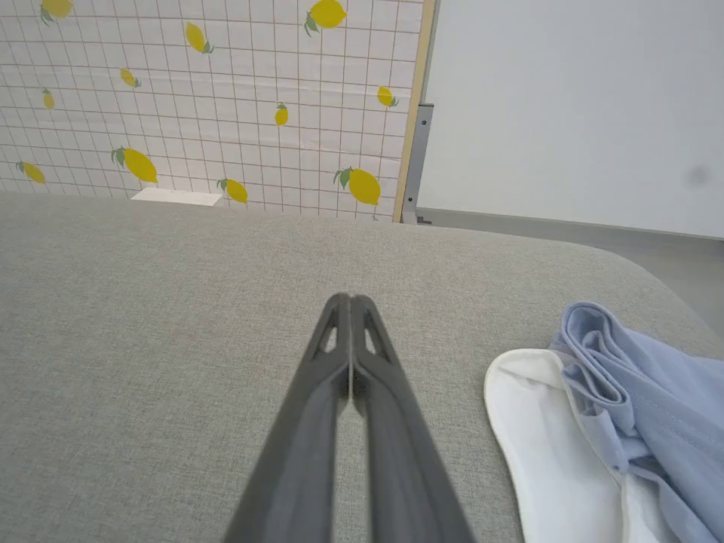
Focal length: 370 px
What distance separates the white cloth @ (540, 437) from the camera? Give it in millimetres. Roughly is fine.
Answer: roughly 233 mm
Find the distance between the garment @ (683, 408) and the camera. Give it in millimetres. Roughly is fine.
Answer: roughly 196 mm
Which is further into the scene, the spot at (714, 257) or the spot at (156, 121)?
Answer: the spot at (714, 257)
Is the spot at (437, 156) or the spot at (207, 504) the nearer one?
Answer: the spot at (207, 504)
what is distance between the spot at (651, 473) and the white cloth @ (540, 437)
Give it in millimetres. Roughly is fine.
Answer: roughly 55 mm
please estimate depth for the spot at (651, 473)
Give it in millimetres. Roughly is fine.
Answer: roughly 197 mm
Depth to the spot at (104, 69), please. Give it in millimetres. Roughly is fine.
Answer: roughly 791 mm
